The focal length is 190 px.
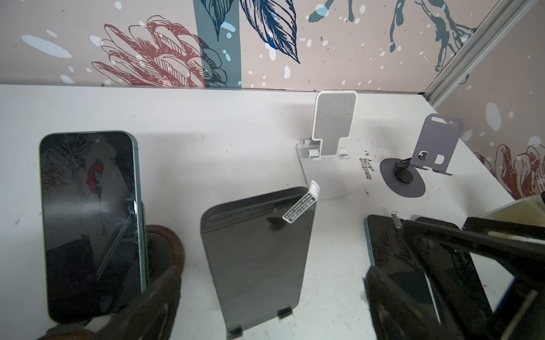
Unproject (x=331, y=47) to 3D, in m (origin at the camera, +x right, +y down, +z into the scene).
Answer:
(0.143, -0.261, 0.451)

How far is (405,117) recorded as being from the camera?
18.72 inches

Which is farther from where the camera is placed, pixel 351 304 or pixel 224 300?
pixel 351 304

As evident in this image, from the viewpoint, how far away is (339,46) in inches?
17.79

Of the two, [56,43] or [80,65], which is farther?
[80,65]

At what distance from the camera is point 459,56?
49.2 centimetres

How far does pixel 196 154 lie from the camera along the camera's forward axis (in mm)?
332

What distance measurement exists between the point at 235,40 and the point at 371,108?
35.5 cm

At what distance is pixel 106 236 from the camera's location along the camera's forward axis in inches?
6.40

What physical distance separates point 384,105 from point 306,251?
1.576ft

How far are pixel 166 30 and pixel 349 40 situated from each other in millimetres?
397

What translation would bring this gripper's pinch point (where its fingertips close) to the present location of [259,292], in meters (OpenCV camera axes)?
(-0.009, 0.045, 0.062)

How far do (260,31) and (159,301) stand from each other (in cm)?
45.6

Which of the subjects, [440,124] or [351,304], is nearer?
[351,304]

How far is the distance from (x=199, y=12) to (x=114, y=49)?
7.38 inches

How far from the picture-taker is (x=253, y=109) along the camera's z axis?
1.363ft

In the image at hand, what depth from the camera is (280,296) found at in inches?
6.72

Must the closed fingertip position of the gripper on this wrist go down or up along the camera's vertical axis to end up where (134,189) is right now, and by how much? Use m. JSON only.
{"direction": "up", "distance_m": 0.031}

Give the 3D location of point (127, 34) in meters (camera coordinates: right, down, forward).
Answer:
(-0.280, -0.240, 0.371)

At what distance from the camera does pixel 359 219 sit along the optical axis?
0.998 ft

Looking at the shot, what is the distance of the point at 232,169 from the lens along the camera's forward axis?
32.5 centimetres

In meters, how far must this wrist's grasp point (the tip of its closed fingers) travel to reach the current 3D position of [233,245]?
0.033

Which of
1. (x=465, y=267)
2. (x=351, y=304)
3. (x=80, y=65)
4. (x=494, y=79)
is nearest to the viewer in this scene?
(x=351, y=304)

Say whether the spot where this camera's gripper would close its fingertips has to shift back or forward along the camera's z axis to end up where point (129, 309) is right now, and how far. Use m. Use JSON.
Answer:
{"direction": "back", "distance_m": 0.027}

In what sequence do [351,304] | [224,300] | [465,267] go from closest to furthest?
[224,300], [351,304], [465,267]

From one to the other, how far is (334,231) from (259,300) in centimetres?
16.3

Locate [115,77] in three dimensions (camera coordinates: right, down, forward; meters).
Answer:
(-0.343, -0.182, 0.420)
